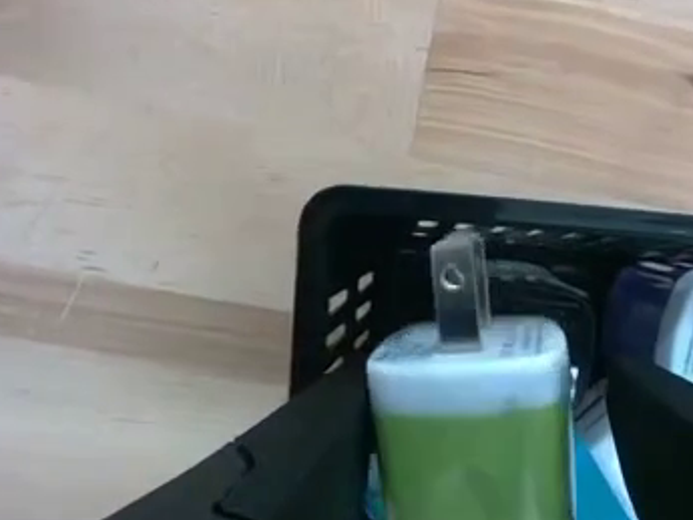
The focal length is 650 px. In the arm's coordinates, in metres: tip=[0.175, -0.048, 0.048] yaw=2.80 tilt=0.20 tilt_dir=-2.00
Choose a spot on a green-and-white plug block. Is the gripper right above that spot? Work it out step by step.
Green-and-white plug block: pixel (469, 450)
Going straight down, the gripper lands at: (506, 392)
Error right in the picture: about -0.007 m
Error up in the picture: about 0.000 m
Picture right, in the arm's axes = (cos(yaw), sin(yaw)) = (cos(2.80), sin(2.80)) = (-0.942, 0.335)
Picture up, in the arm's axes = (-sin(yaw), cos(yaw)) = (-0.335, -0.942)
Move = error right * picture right + error up * picture up = -0.007 * (-0.942, 0.335) + 0.000 * (-0.335, -0.942) = (0.007, -0.002) m
New position = tip + move = (0.175, -0.048) + (0.007, -0.002) = (0.182, -0.050) m
Distance to move = sqrt(0.007^2 + (-0.002)^2) = 0.007 m
Lined up (within 0.02 m)? 0.007 < 0.02, so yes
